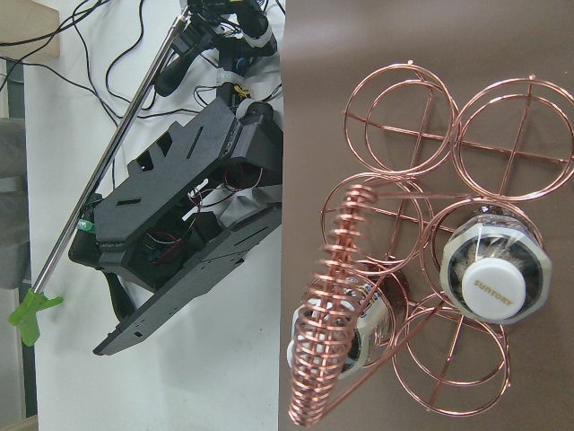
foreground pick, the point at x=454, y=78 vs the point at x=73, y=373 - The point at x=454, y=78.
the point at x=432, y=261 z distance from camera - 42.8 cm.
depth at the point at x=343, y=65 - 46.0 cm.
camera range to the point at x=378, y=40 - 44.1 cm.
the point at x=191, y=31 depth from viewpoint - 57.4 cm.
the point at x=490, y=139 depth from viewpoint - 40.0 cm.
